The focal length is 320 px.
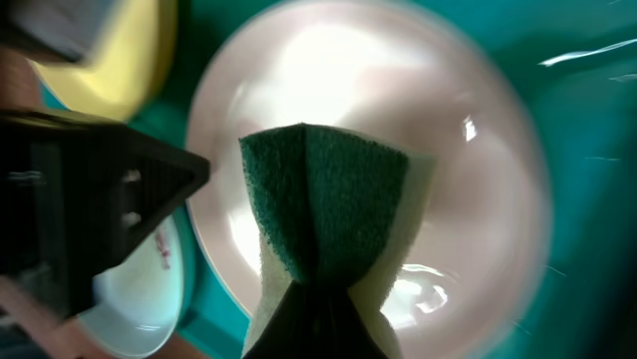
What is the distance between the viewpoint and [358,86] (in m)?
0.147

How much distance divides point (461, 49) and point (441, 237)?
79 mm

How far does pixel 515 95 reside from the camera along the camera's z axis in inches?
4.71

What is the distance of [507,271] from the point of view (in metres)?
0.133

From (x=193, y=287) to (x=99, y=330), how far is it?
0.388 feet

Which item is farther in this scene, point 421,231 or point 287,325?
point 421,231

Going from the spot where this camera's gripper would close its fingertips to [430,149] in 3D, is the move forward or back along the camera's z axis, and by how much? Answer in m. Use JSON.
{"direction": "forward", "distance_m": 0.043}

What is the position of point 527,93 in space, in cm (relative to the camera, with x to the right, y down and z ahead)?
(7.8, -3.1, 11.8)

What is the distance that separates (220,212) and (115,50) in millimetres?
136

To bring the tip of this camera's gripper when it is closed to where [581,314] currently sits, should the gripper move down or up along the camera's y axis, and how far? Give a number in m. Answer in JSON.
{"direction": "down", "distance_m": 0.018}

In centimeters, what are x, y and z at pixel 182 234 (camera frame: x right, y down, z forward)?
(-9.1, 3.9, 22.2)

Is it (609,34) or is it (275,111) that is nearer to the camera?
(609,34)

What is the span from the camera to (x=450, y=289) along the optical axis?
5.77 inches

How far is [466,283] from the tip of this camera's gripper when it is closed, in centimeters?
8.3

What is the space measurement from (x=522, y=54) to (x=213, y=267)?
204 millimetres

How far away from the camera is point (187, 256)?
0.740ft

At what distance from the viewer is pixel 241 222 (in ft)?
0.661

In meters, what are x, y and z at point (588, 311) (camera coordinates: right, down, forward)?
(0.105, 0.051, 0.123)

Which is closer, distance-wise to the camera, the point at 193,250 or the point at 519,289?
the point at 519,289

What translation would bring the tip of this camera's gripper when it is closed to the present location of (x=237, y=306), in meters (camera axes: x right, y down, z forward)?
(-0.053, 0.052, 0.123)

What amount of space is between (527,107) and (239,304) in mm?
194

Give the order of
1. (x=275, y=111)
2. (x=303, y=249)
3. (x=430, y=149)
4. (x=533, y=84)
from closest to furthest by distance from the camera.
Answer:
1. (x=303, y=249)
2. (x=533, y=84)
3. (x=430, y=149)
4. (x=275, y=111)

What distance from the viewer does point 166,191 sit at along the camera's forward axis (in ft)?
0.529

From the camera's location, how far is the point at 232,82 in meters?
0.180

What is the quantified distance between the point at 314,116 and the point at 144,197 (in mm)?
89

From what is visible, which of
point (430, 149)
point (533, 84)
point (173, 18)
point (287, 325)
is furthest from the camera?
point (173, 18)

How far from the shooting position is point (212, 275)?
226 mm
